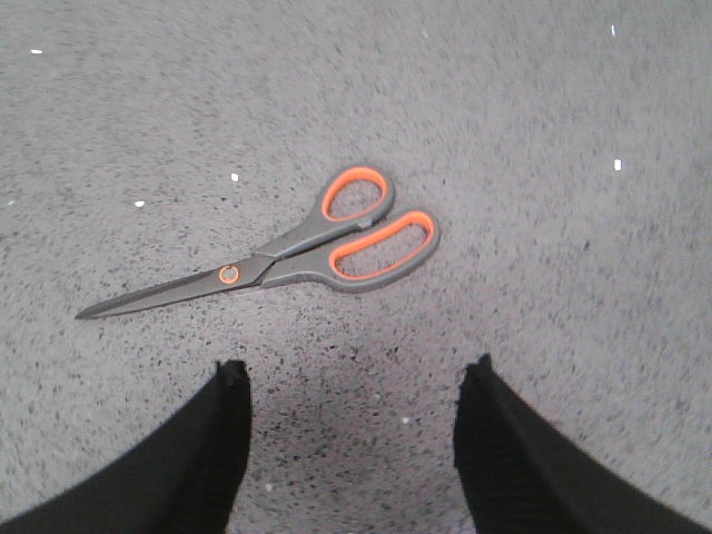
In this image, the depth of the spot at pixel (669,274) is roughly 12 in.
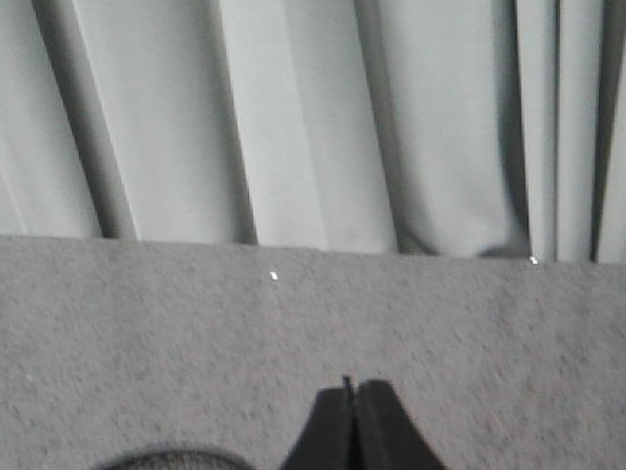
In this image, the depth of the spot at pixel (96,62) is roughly 23 in.
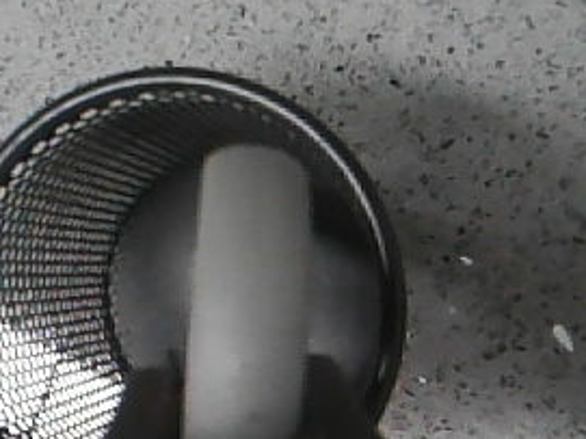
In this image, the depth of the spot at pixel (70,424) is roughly 9 in.
